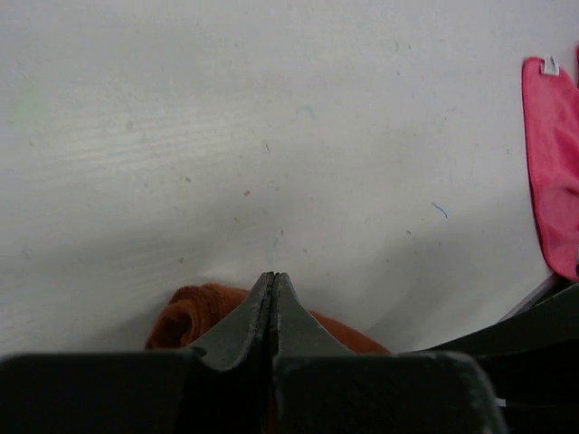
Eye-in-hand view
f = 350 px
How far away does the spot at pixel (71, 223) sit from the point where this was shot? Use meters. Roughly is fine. 0.15 m
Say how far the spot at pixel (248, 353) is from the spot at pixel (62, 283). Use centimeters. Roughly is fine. 11 cm
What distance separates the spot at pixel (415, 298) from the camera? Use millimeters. 278 mm
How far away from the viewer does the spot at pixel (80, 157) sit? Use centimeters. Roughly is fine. 15 cm
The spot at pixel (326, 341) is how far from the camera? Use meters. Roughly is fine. 0.08 m
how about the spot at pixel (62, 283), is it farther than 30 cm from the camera No
